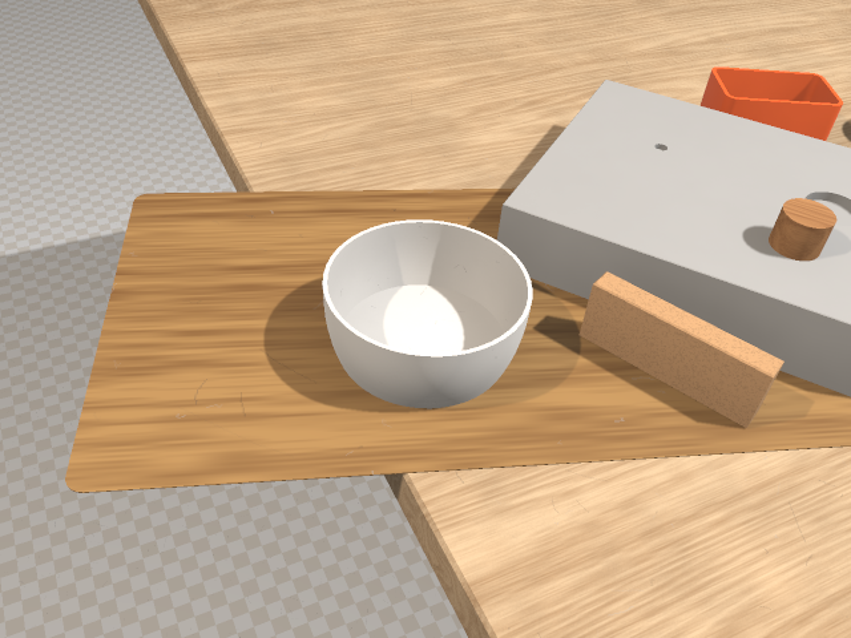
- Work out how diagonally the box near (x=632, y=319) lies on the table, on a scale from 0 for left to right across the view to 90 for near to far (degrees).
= 39
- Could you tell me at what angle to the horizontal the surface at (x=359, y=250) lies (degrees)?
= 88
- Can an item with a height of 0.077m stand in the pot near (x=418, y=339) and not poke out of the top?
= No.
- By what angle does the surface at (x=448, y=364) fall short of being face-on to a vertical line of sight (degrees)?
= 89
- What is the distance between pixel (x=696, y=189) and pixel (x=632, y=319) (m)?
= 0.117
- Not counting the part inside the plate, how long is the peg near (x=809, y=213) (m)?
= 0.022
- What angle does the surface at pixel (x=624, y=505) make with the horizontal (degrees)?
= 0
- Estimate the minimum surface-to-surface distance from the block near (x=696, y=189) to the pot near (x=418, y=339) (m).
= 0.031
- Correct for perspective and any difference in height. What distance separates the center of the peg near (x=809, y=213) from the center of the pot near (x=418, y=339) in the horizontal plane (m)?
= 0.209
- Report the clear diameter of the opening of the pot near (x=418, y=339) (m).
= 0.101
